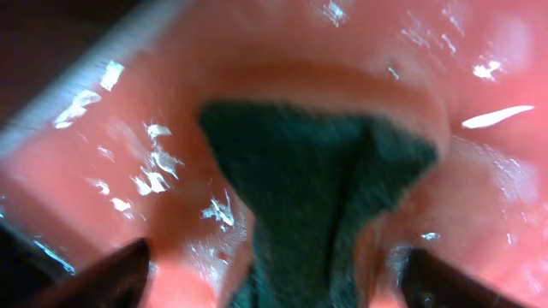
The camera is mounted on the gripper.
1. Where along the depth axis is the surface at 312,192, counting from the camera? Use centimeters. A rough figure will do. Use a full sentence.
The depth of the surface at 312,192 is 8 cm.
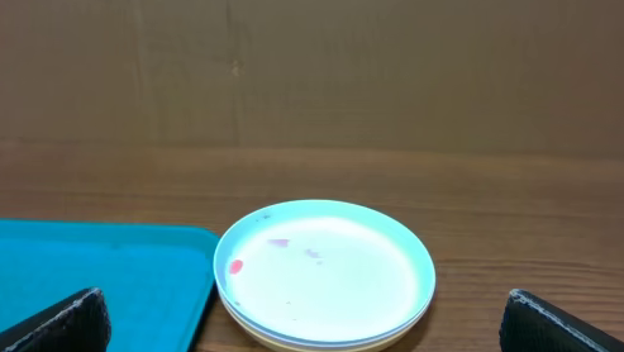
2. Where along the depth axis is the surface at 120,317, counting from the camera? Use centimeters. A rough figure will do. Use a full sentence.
The depth of the surface at 120,317 is 33 cm.
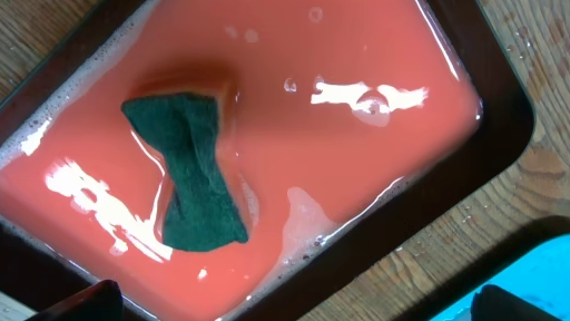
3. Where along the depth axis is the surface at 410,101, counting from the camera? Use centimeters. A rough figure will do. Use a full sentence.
The depth of the surface at 410,101 is 21 cm.
